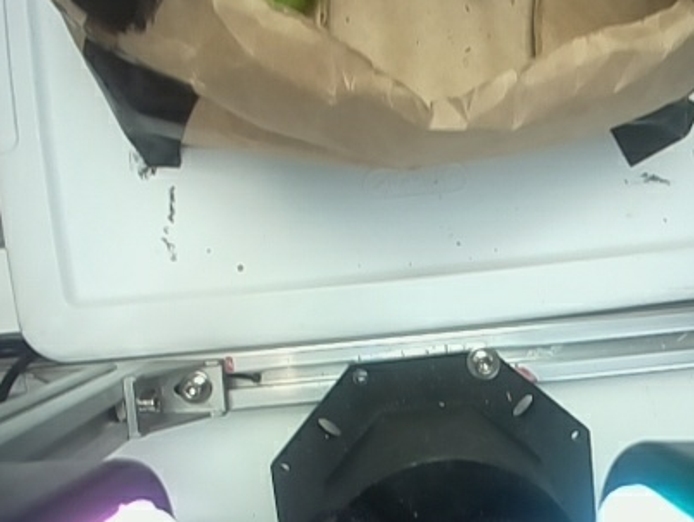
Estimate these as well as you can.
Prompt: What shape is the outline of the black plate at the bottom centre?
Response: It has straight, angled edges, like part of an octagon.

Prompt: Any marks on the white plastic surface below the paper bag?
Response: Yes, there are some small dark specks and scuff-like marks on it.

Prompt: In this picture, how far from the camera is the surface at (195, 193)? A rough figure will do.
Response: 29 cm

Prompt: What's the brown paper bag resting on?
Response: It's resting on a white plastic surface with rounded corners.

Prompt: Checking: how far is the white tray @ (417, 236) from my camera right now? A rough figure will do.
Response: 28 cm

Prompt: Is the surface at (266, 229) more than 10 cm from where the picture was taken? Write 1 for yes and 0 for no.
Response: 1

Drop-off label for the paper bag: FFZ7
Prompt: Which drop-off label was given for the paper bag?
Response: The paper bag's drop-off label is FFZ7.

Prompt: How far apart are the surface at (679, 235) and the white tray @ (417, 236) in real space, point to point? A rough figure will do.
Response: 13 cm

